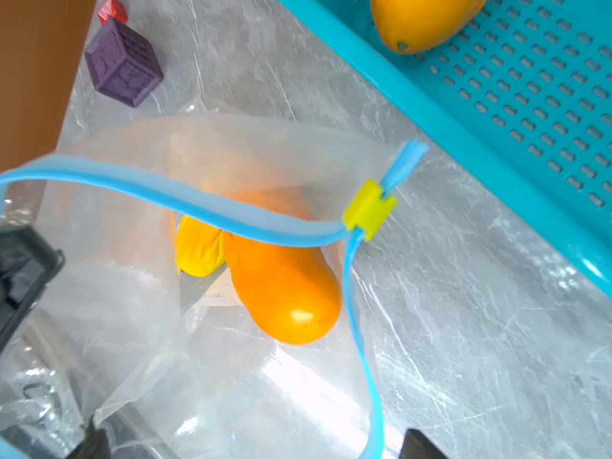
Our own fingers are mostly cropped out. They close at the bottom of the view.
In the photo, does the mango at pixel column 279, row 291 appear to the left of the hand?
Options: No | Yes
No

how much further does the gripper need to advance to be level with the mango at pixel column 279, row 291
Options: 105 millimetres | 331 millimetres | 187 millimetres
105 millimetres

